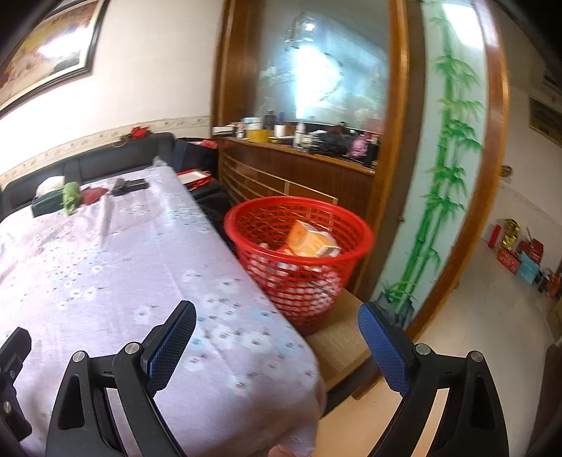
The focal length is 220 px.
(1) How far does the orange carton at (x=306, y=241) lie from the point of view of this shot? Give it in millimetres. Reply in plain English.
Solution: Estimated at 343 mm.
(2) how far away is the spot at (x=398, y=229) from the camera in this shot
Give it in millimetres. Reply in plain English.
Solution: Around 605 mm.
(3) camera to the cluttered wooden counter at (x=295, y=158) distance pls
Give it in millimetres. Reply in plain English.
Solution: It's roughly 675 mm from the lens.
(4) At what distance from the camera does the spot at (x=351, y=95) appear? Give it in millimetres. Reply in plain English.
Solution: 592 mm from the camera.
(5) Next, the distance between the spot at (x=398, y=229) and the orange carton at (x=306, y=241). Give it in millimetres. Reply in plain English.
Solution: My estimate is 429 mm.
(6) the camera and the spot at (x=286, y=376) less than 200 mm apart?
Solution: Yes
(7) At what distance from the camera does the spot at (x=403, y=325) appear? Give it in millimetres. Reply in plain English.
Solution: Its depth is about 641 mm.
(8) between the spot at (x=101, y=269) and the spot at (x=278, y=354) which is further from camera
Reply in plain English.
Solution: The spot at (x=101, y=269).
